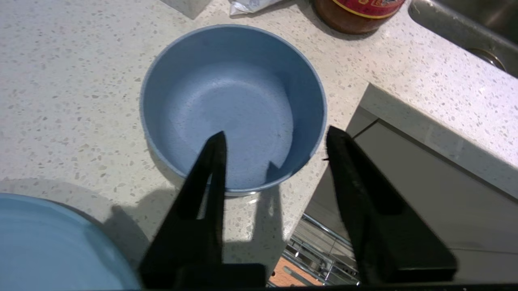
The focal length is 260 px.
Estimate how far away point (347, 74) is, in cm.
25.7
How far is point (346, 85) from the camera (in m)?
0.253
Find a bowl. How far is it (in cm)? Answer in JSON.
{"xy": [232, 105], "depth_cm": 21.8}
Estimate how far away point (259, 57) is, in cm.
20.7
